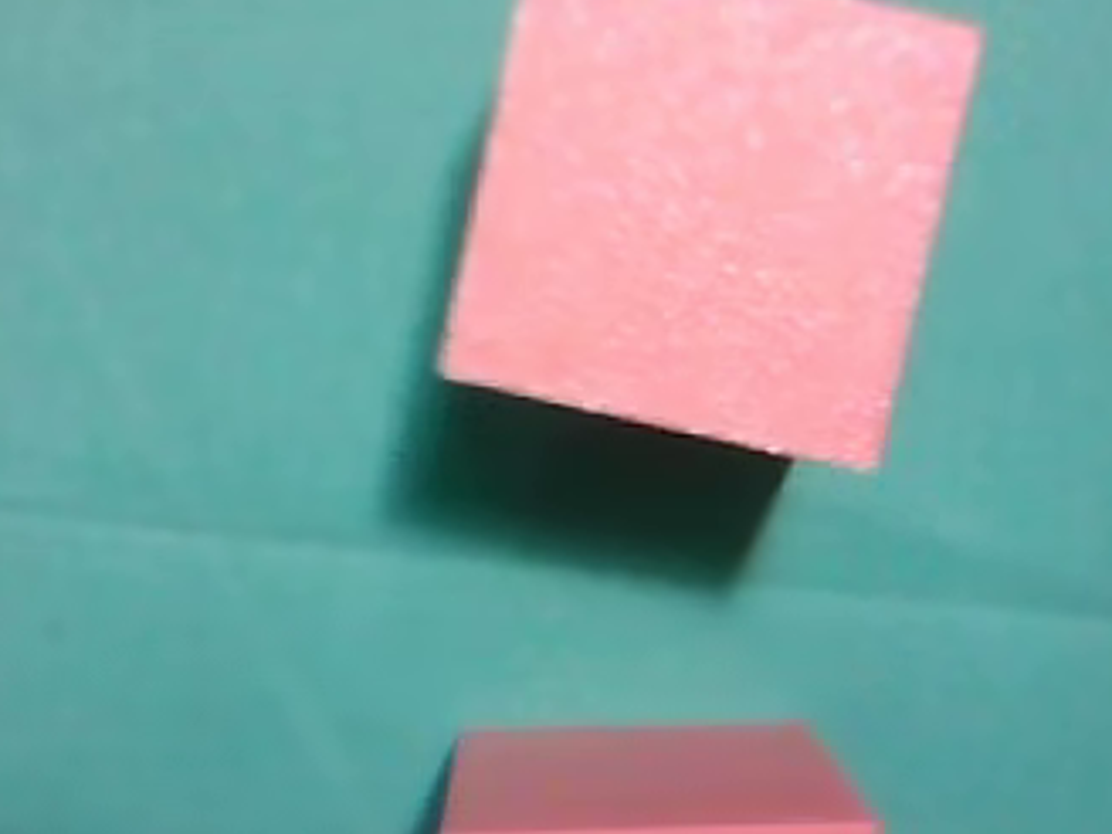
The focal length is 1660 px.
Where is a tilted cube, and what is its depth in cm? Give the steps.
Location: (713, 194)
Opposite edges: (486, 146), (929, 248)
Size in pixels = sqrt((929 - 486)^2 + (248 - 146)^2) = 455 px
Real size: about 3.0 cm
Distance = focal length * real size / size in pixels = 1660 * 3.0 / 455 = 10.9 cm
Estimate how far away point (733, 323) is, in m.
0.11
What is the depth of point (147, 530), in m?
0.14
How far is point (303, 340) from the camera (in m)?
0.14
